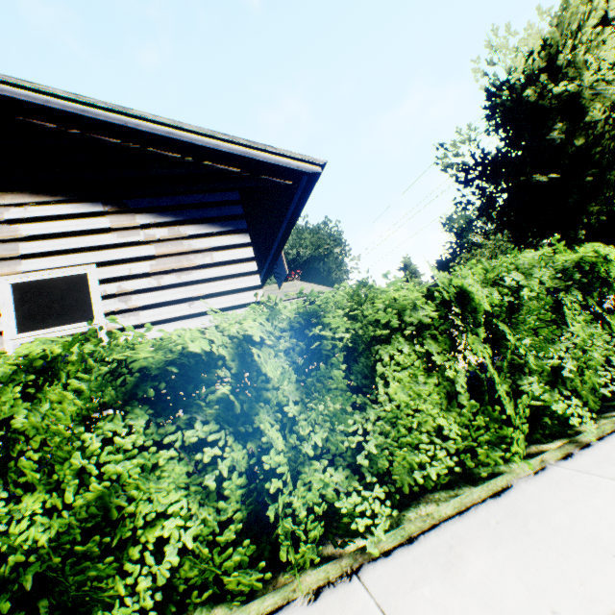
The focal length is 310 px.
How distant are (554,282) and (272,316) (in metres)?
3.73

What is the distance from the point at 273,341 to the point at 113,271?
9.11 feet

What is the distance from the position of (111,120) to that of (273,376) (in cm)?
408

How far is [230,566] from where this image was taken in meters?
2.14

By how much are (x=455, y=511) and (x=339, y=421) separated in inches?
50.1

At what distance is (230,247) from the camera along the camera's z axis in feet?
15.2

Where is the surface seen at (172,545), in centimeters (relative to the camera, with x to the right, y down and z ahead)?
(-93, 163, 211)

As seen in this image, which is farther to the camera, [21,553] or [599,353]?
[599,353]

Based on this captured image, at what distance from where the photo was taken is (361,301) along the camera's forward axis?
3.10 metres

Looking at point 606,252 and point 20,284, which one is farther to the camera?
point 20,284

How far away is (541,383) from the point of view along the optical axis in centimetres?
342

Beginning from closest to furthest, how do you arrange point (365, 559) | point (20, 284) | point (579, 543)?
point (579, 543)
point (365, 559)
point (20, 284)

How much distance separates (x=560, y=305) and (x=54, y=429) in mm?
5383

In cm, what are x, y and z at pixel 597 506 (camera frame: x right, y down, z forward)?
(217, 150, 231)

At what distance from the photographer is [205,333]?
111 inches

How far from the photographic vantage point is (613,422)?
3.53 m

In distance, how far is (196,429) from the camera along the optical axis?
2391mm

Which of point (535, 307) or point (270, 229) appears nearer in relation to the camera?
point (535, 307)

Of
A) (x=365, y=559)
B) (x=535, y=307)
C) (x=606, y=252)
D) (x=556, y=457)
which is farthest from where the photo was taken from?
(x=606, y=252)

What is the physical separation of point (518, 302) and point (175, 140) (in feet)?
16.0

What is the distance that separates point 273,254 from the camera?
25.4ft

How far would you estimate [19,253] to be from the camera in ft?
12.6

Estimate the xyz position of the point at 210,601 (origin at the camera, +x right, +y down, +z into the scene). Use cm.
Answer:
(-80, 242, 254)
